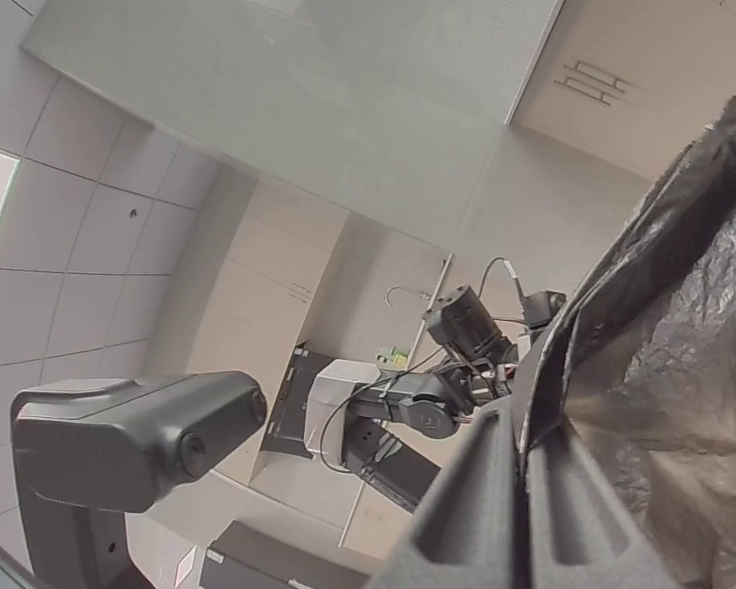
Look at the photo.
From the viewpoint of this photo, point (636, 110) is 2.5 feet away.
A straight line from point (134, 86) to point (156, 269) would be 6.9 feet long.
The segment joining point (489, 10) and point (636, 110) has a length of 2.3 feet.
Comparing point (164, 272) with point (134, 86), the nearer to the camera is point (134, 86).
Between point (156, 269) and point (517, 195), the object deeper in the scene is point (156, 269).
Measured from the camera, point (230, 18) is 4.2 feet away.
